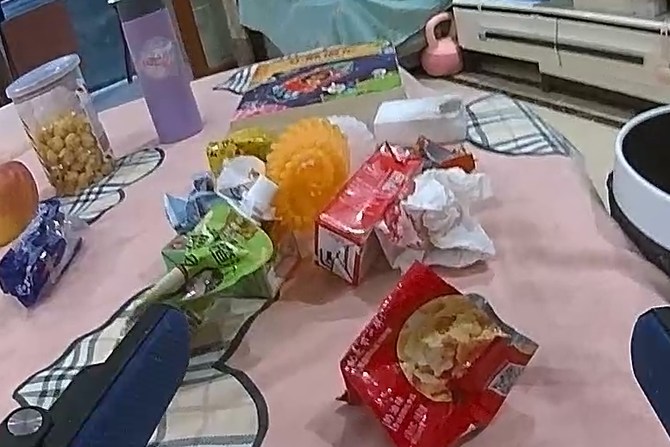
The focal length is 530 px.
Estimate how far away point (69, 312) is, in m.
0.330
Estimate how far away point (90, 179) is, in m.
0.553
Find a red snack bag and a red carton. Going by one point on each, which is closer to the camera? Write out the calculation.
Red snack bag: pixel (436, 362), depth: about 21.5 cm
Red carton: pixel (345, 230), depth: about 30.2 cm
Compare the depths: 21.5 < 30.2
Closer: red snack bag
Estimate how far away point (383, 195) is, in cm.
32.7
